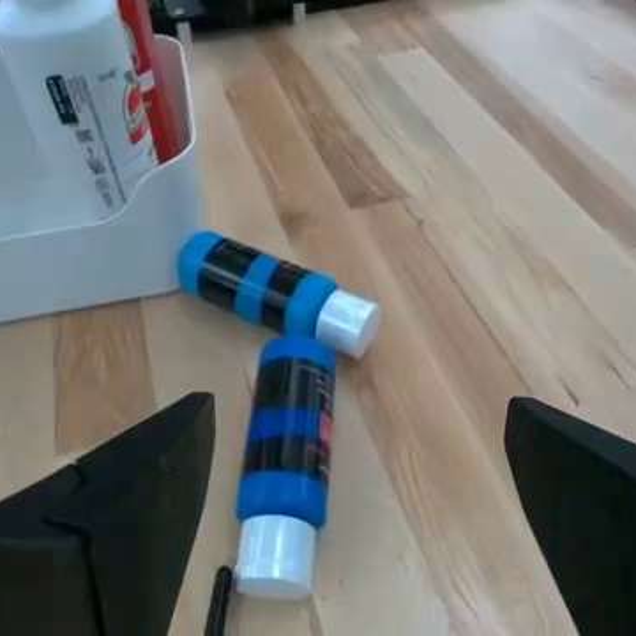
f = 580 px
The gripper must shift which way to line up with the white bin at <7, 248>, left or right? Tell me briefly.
Left, I think.
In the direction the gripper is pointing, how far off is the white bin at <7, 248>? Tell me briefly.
0.158 m in the pointing direction.
